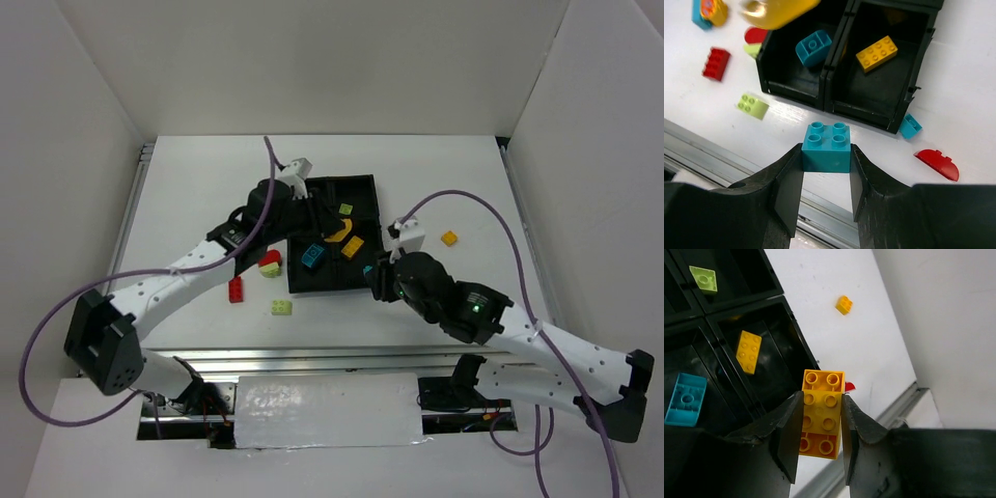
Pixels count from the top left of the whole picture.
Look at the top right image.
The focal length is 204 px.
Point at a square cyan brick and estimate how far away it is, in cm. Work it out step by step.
Position in the image: (826, 141)
Opposite edges: (802, 146), (850, 148)
Span in the image = √((850 - 802)² + (148 - 146)²) = 48 px
Physical span ≈ 3.1 cm
Distance from the camera = focal length × physical span / span in the image = 204 × 3.1 / 48 = 13.2 cm
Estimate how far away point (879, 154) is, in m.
0.335
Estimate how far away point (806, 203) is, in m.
0.353
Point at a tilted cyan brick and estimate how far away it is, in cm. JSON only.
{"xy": [814, 47], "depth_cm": 33.9}
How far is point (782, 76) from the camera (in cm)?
38.0
